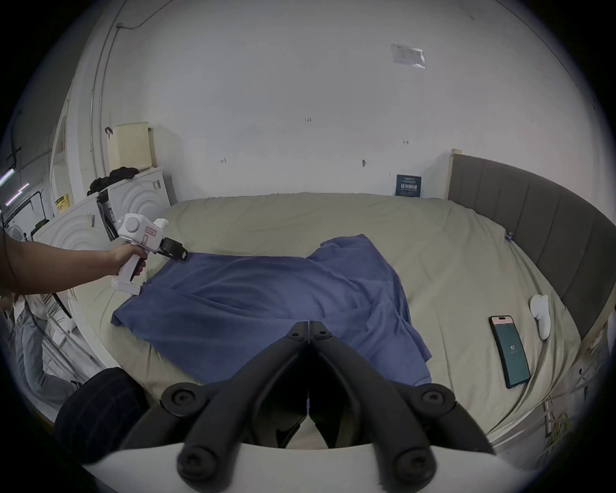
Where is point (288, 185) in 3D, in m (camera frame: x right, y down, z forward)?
(-0.130, -0.414, 1.186)

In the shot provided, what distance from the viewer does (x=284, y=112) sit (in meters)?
0.946

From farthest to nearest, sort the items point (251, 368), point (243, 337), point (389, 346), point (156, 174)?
point (156, 174) > point (243, 337) > point (389, 346) > point (251, 368)

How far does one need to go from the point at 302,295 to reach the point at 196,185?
1460mm

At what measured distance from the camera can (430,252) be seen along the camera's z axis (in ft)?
1.441

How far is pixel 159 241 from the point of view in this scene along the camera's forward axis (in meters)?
0.382

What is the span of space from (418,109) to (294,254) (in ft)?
3.854

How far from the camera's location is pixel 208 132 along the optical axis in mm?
1061

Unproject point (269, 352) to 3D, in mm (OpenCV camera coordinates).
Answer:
(-18, 49, 74)

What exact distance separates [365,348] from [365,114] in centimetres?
117.7

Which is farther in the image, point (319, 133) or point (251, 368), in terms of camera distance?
point (319, 133)

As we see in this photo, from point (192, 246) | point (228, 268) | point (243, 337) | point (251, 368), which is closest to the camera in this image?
point (251, 368)

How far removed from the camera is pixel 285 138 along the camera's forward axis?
3.385 ft

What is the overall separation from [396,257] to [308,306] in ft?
0.887

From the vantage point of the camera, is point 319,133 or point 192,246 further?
point 319,133

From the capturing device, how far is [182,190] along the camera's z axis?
4.384ft

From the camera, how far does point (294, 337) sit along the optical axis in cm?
8.8

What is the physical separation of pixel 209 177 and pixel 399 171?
54.50 inches

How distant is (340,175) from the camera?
109.8 centimetres

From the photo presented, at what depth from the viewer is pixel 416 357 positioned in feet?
0.655

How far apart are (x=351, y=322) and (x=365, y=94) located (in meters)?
1.206

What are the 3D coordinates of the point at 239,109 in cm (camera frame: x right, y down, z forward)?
(-46.9, -93.4, 95.8)

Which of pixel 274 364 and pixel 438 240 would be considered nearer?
pixel 274 364
